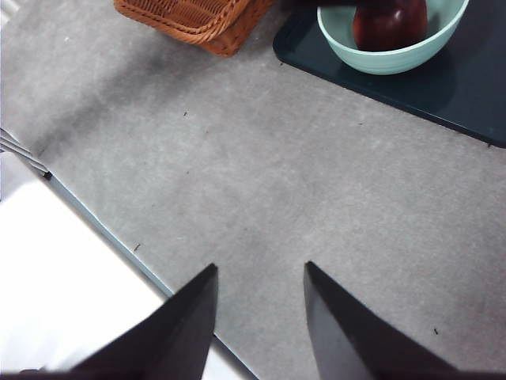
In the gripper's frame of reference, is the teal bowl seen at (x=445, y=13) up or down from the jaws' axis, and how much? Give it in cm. up by 10.1
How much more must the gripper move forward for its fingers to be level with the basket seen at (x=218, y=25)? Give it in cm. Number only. 28.6
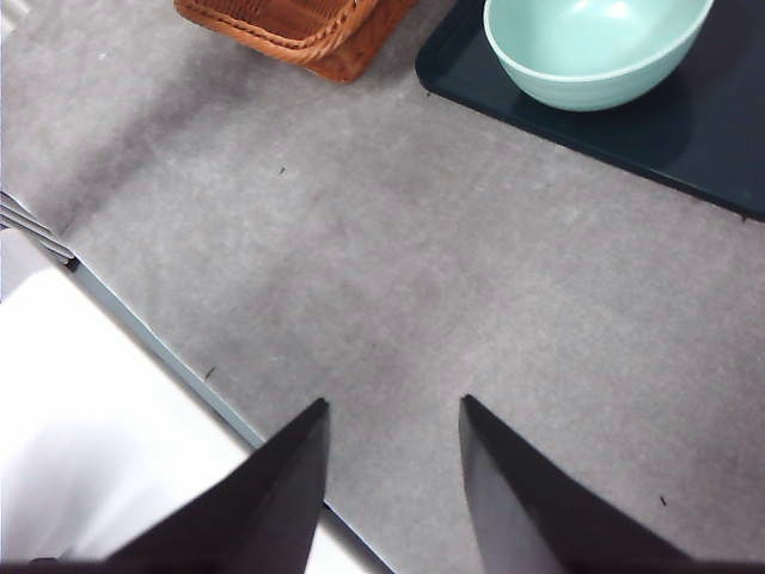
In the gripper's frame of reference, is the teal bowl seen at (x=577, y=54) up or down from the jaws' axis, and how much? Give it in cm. up by 8.5
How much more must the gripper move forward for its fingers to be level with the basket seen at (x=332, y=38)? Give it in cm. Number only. 28.4
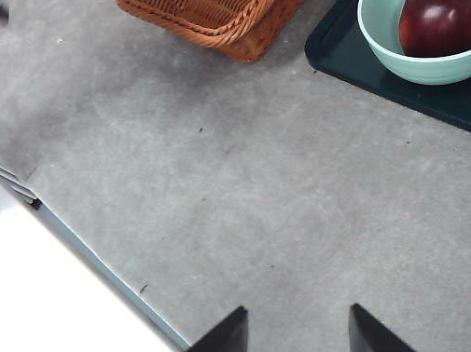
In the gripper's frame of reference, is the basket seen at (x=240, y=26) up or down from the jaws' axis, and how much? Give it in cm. up by 9.4
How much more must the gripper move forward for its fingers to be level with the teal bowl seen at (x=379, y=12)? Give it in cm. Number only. 27.0
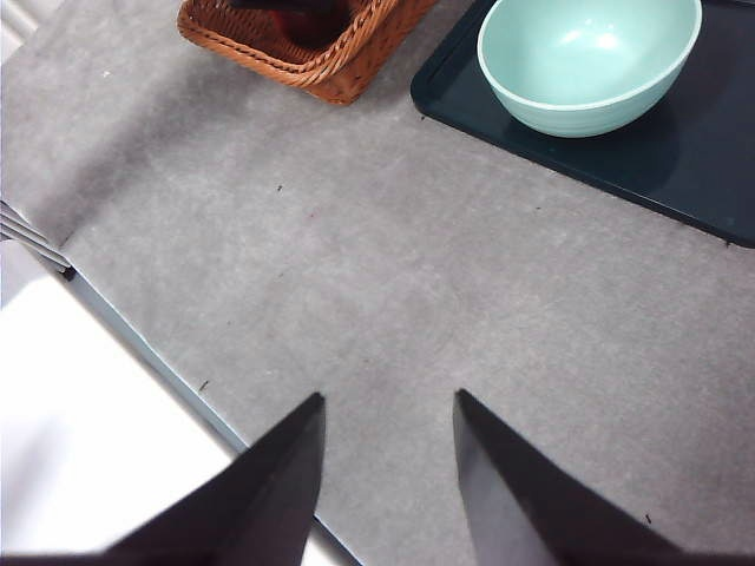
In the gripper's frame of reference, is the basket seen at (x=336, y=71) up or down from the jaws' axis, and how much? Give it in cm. up by 7.4
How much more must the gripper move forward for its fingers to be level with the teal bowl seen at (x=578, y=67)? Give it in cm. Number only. 28.7
